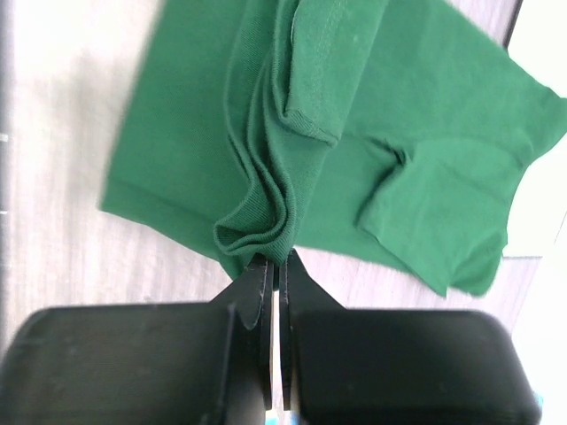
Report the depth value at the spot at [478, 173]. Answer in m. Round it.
About 0.38 m.
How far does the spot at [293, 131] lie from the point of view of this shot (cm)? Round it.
About 14 cm.
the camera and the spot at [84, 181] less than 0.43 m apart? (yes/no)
Yes.
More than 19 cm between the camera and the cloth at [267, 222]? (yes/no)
No.
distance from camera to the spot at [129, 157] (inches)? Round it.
About 8 in.
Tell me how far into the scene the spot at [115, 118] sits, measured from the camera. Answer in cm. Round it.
About 21 cm.
